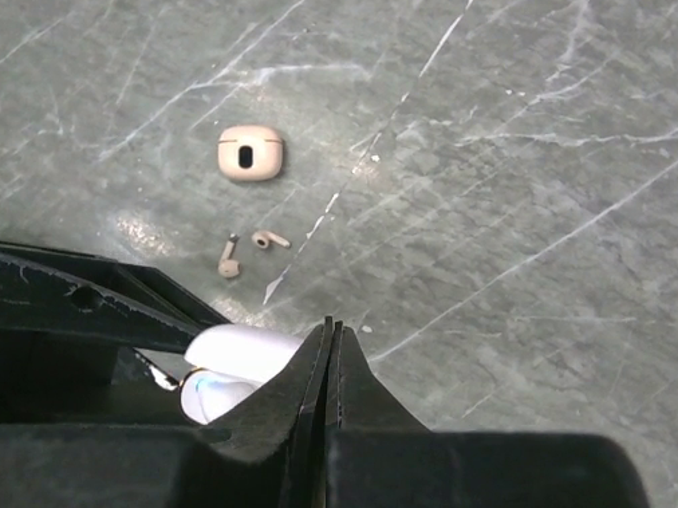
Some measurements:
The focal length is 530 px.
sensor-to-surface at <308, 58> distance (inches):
18
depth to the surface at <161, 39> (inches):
19
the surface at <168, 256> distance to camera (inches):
18
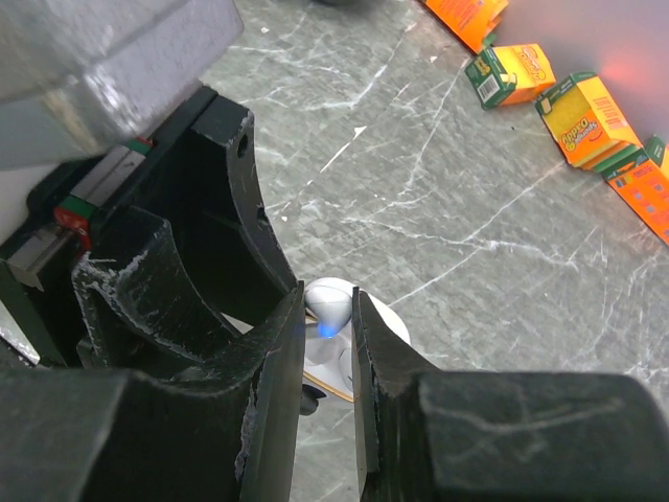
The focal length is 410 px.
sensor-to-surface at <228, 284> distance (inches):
7
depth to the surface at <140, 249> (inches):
4
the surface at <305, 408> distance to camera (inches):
7
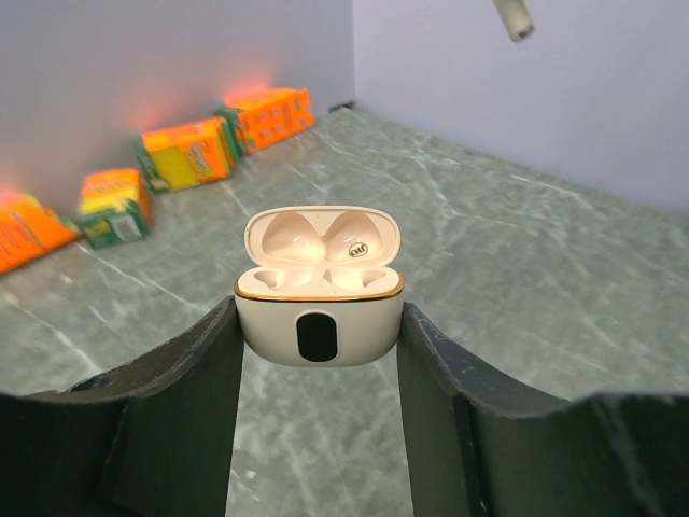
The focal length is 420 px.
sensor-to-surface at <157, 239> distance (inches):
22
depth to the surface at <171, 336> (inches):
17
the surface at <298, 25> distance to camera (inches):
29
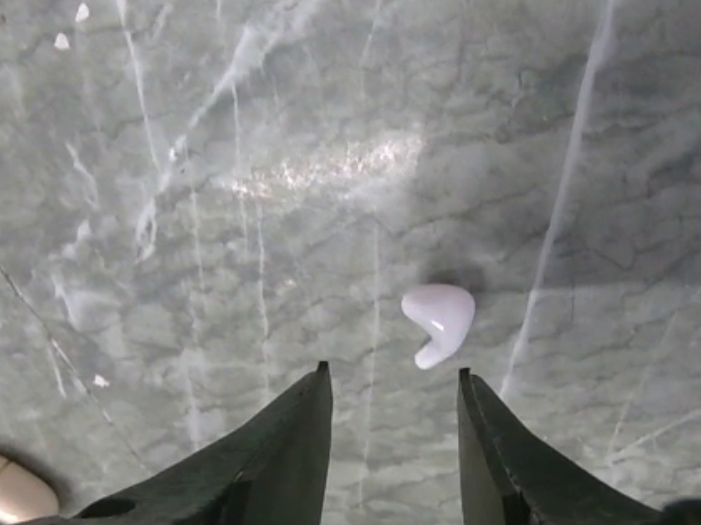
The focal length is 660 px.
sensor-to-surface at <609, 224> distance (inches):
6
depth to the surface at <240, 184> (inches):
7
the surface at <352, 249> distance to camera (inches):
7
